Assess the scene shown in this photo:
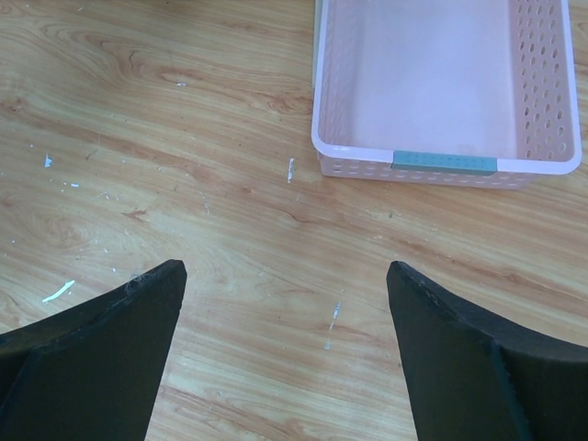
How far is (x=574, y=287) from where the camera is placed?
35.1 centimetres

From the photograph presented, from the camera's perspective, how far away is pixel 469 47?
41.5 centimetres

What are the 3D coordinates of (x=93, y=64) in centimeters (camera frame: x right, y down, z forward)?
(-22.3, -17.3, 43.8)

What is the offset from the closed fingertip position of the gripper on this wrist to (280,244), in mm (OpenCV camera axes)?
(-9, 4, 226)

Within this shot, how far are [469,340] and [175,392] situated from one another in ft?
1.078

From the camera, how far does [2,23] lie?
0.459 meters

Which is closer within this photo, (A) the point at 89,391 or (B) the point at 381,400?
(A) the point at 89,391

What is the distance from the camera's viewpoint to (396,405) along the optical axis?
33.5 cm

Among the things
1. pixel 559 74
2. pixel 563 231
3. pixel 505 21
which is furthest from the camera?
pixel 505 21

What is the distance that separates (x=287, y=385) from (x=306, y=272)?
0.328 ft

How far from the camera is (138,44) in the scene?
44.1cm

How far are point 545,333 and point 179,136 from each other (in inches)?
15.53

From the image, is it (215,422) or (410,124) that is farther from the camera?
(410,124)

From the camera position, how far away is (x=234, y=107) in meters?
0.415

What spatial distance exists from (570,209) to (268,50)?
13.60 inches

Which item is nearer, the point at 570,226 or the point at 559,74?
the point at 559,74

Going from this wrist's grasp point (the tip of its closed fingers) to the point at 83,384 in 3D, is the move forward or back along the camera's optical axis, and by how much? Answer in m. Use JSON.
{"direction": "back", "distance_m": 0.067}

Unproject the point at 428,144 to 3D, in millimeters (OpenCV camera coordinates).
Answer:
(134, -76, 390)

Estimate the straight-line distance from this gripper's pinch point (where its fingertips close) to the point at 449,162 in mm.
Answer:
205

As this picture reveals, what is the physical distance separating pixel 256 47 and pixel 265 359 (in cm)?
32.4

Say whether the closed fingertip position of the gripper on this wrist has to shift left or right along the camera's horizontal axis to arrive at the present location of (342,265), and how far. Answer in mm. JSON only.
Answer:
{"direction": "right", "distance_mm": 48}

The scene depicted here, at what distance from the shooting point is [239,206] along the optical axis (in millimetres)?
387

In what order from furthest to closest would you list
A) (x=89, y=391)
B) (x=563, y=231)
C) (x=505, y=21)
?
1. (x=505, y=21)
2. (x=563, y=231)
3. (x=89, y=391)

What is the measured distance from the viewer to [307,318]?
357 millimetres

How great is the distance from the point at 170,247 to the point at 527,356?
35.6 cm

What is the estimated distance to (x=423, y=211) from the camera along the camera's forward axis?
376 mm

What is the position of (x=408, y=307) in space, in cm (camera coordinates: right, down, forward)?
(3.5, 2.7, 12.1)
